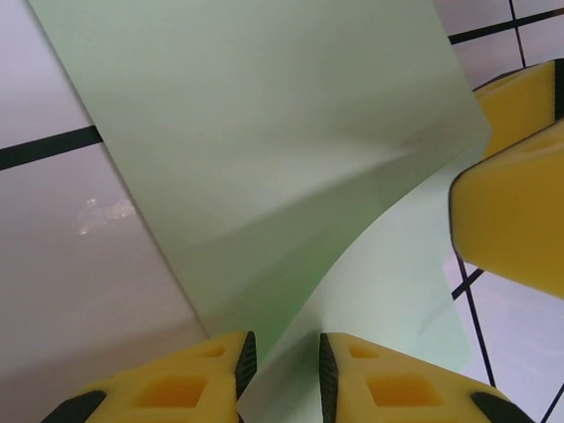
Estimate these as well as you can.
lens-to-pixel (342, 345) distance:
81 mm
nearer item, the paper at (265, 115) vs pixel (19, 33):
pixel (19, 33)
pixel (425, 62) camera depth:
159 mm
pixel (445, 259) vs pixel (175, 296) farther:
pixel (445, 259)
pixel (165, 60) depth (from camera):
97 mm
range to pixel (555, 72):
116 mm
